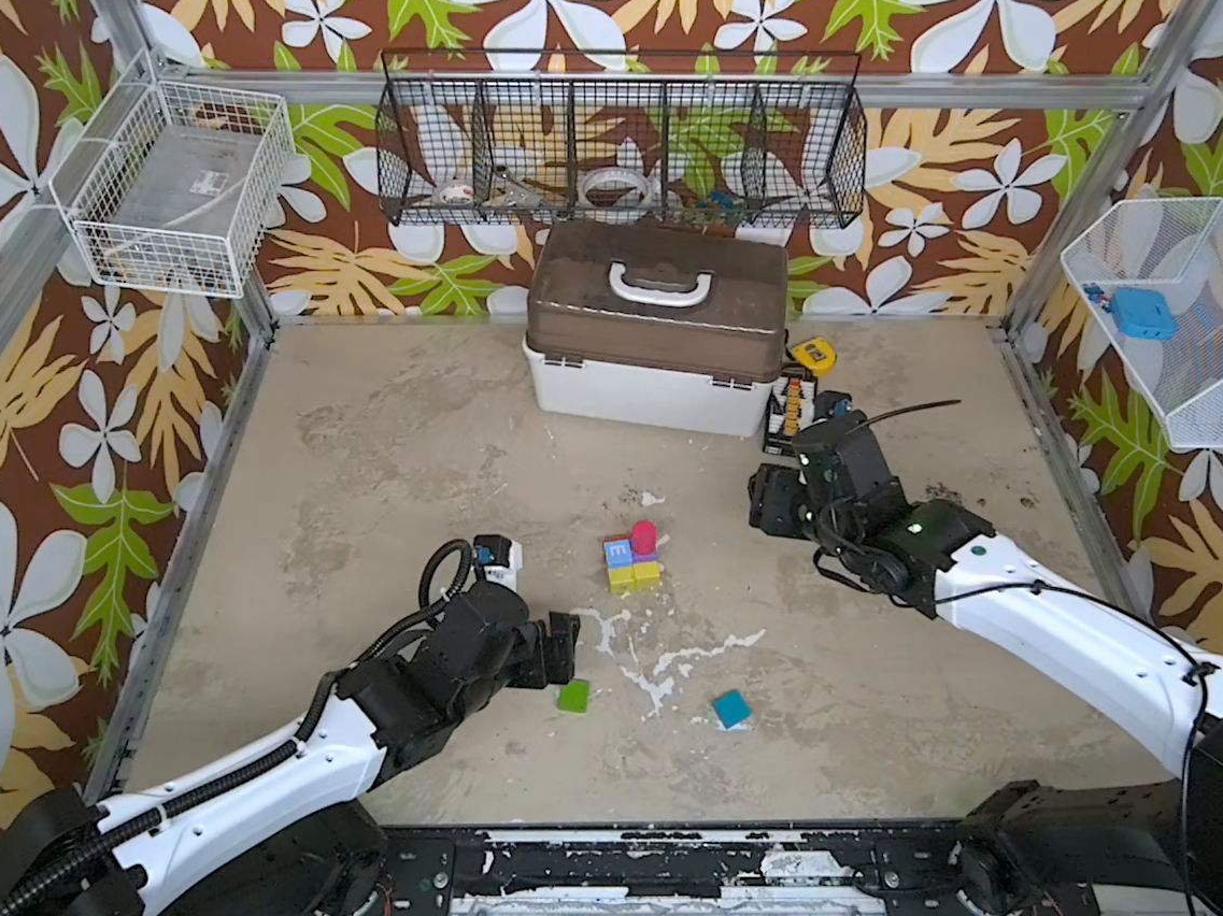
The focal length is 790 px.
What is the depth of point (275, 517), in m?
1.01
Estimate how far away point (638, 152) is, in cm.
101.8
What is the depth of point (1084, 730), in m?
0.85
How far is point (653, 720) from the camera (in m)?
0.86
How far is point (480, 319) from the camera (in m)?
1.27
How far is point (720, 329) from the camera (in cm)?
92.3
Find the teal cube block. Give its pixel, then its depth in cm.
(733, 709), 86.3 cm
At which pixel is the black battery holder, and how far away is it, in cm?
(792, 406), 110.3 cm
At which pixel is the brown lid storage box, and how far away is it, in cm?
(635, 327), 93.9 cm
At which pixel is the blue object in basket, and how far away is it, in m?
(1143, 313), 0.870 m
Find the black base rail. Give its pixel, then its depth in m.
(416, 875), 0.754 m
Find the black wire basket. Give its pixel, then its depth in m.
(574, 139), 0.985 m
